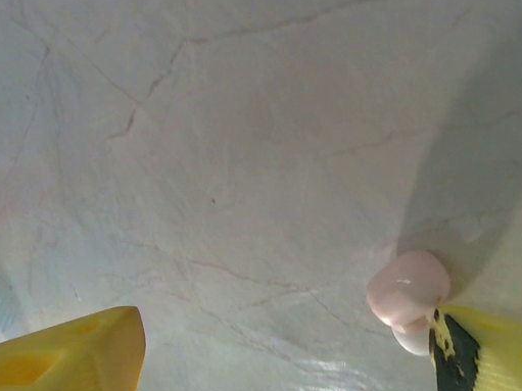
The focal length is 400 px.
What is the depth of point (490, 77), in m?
0.08
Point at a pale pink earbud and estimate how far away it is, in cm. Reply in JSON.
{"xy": [408, 287], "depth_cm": 10.1}
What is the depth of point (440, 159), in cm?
8.8
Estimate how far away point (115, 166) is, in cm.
16.9
